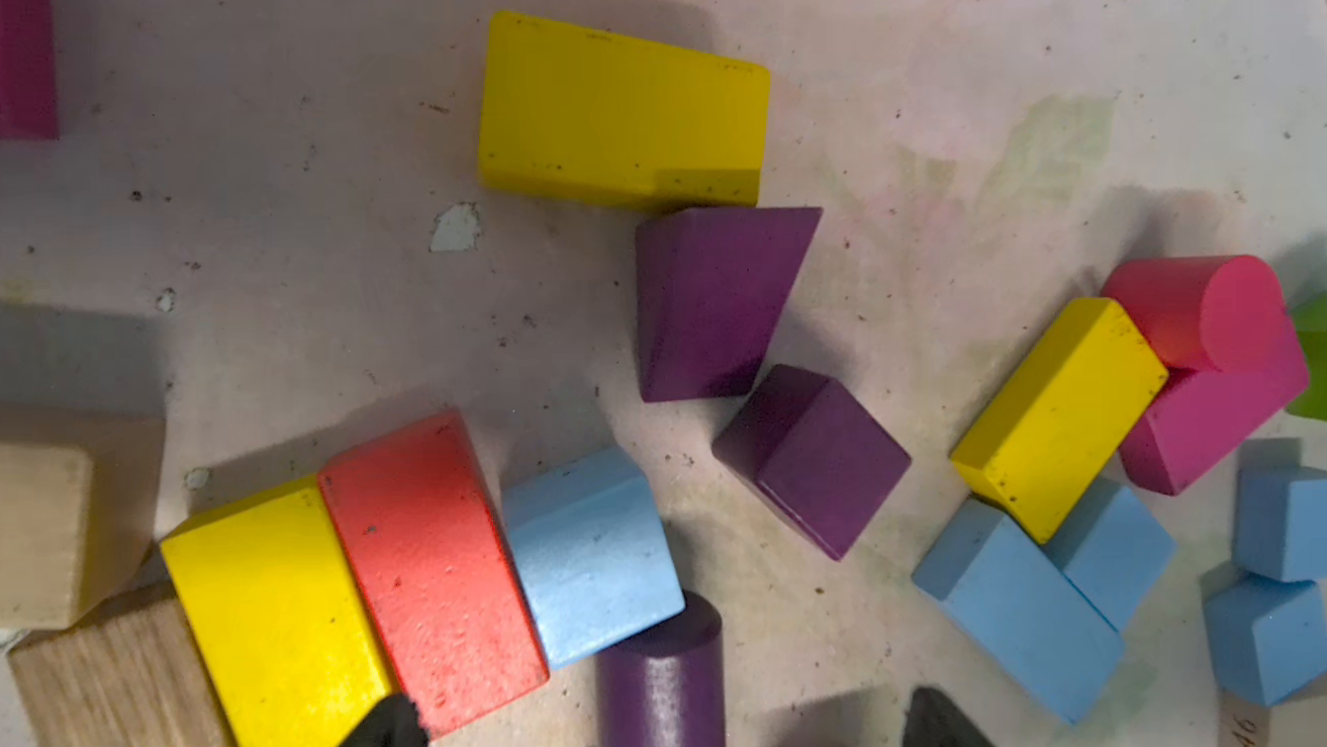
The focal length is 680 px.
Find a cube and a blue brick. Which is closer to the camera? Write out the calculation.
Cube: at (806, 446), depth ≈ 14.6 cm
Blue brick: at (987, 572), depth ≈ 17.8 cm
Comparison: 14.6 < 17.8
Answer: cube
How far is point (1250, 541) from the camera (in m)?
0.219
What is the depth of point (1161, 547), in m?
0.195
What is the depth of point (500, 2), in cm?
15.0
